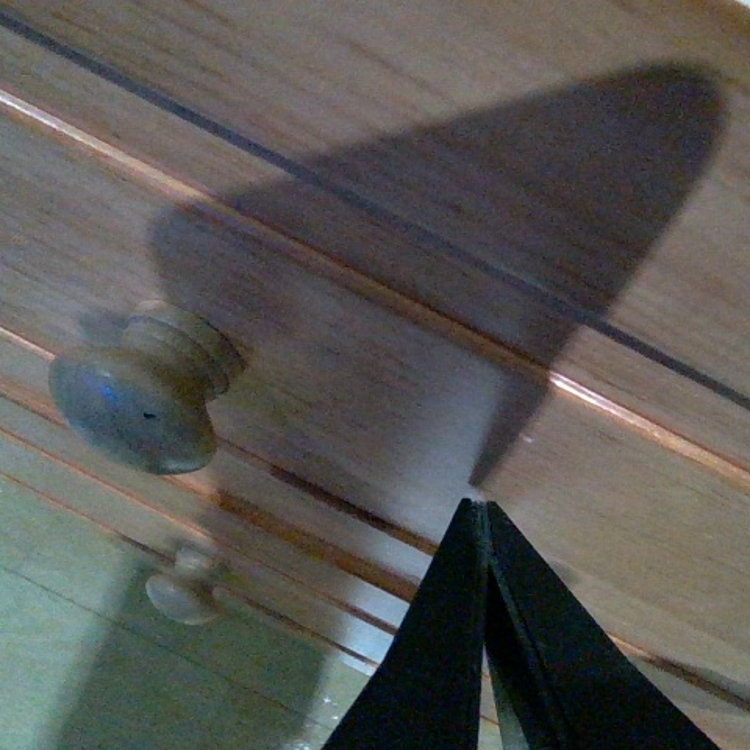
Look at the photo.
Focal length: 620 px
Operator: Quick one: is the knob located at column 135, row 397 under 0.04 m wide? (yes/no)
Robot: Yes.
